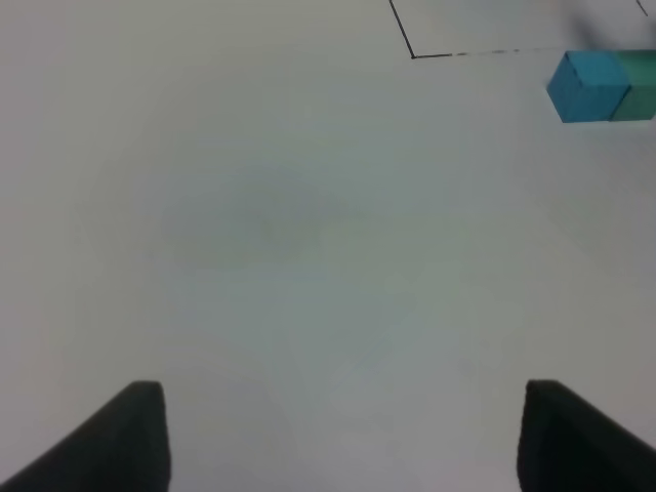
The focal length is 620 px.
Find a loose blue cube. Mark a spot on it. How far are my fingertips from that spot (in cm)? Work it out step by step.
Where the fingertips would meet: at (350, 401), depth ≈ 12.4 cm
Loose blue cube: at (588, 86), depth ≈ 43.8 cm
Forward = object depth - fingertip depth = 43.8 - 12.4 = 31.4 cm
Right of the fingertips ≈ 17.5 cm
Down from the fingertips ≈ -14.4 cm
Straight-line distance = √(forward² + right² + down²) = √(31.4² + 17.5² + (-14.4)²) = 38.7 cm
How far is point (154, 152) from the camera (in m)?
0.431
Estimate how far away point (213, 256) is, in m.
0.382
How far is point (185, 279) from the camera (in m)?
0.370
